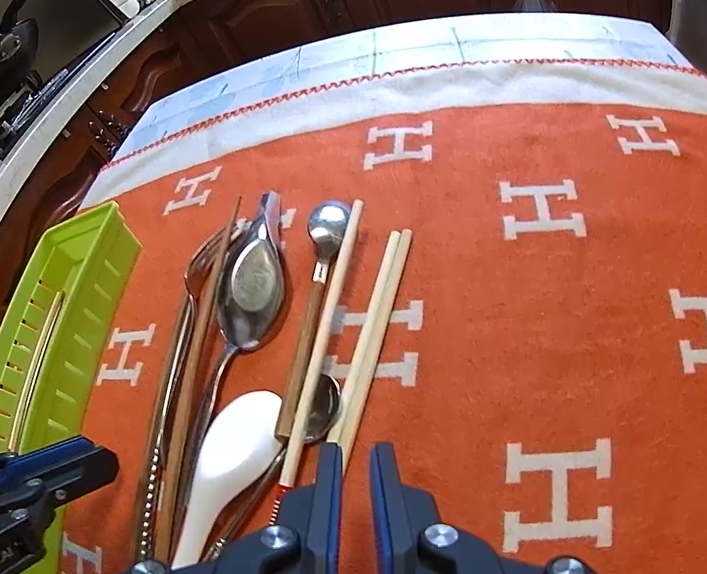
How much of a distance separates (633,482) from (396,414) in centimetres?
11.0

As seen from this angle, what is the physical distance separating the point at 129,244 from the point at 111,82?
51.7 centimetres

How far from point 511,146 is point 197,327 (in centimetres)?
22.2

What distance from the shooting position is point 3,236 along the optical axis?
0.40m

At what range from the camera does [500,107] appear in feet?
0.89

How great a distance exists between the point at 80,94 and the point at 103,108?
0.229 ft

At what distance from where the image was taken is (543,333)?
0.18 metres

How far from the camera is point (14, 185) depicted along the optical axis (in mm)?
406

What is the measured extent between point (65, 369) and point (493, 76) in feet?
1.26

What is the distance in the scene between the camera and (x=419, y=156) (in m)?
0.26

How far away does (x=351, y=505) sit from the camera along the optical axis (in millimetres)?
159

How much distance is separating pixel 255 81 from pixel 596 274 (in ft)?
1.34

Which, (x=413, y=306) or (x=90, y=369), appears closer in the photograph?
(x=413, y=306)

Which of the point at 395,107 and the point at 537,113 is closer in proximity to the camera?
the point at 537,113

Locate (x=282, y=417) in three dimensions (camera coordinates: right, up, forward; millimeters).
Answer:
(-32, -58, 179)

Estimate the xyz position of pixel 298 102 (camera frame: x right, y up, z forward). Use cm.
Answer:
(-4.9, 17.0, 35.3)

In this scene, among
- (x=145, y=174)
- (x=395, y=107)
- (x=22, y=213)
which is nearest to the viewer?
(x=395, y=107)

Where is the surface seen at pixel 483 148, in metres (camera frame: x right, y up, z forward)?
(0.083, 0.091, 0.251)

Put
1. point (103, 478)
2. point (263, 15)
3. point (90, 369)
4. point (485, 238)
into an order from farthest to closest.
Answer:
point (263, 15)
point (90, 369)
point (485, 238)
point (103, 478)

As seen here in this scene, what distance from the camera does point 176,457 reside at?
18.7cm

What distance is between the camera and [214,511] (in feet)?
0.53

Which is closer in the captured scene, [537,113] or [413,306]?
[413,306]

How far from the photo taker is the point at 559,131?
0.24 metres
